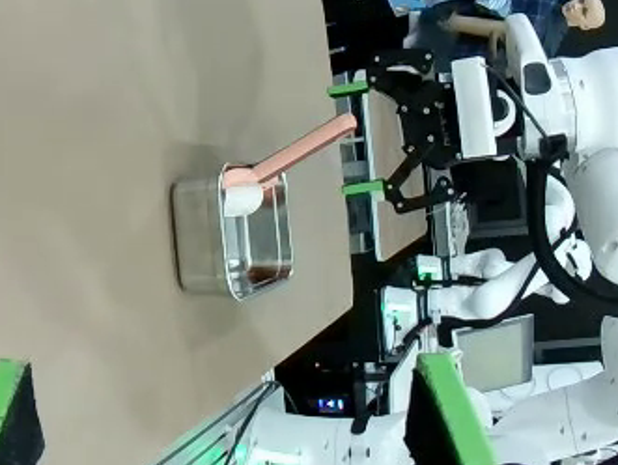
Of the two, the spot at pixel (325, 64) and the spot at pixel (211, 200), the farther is the spot at pixel (325, 64).
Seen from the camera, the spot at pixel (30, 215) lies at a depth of 0.42 m.
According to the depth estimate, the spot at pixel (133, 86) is 0.55 m from the camera.
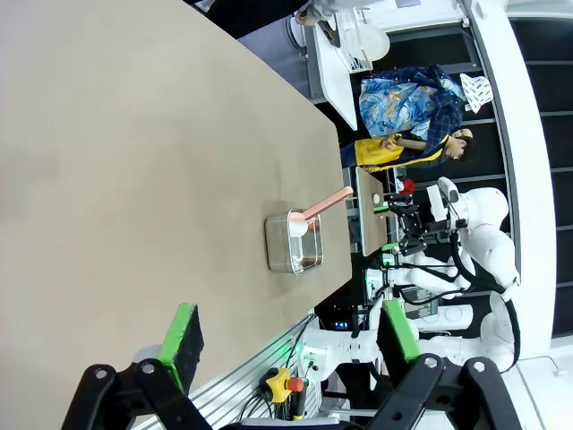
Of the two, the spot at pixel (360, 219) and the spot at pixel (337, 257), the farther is the spot at pixel (360, 219).
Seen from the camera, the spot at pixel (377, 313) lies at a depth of 2.21 m.
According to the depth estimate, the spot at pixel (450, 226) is 0.68 m from the camera.
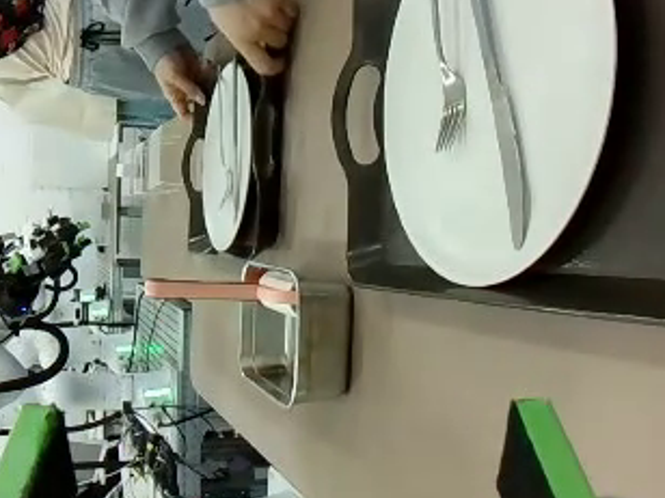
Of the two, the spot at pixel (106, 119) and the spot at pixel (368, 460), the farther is the spot at pixel (106, 119).
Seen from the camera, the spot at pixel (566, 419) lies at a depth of 0.43 m.
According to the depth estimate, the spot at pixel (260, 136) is 0.93 m from the camera.
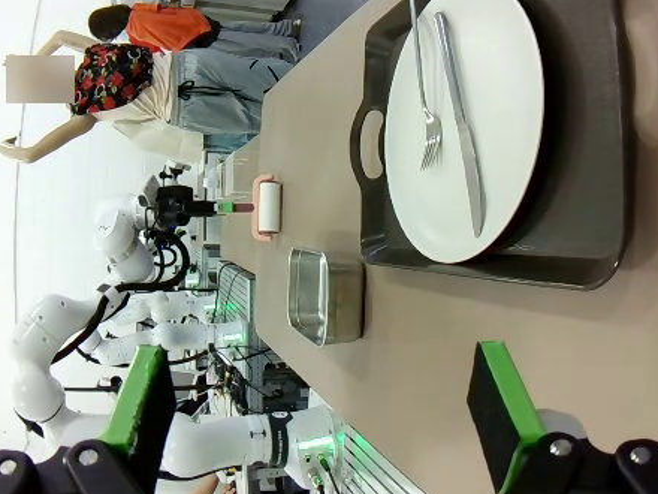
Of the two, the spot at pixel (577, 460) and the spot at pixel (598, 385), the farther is the spot at pixel (598, 385).
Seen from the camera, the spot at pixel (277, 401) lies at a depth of 2.33 m.
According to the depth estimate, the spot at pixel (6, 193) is 4.43 m from the camera.
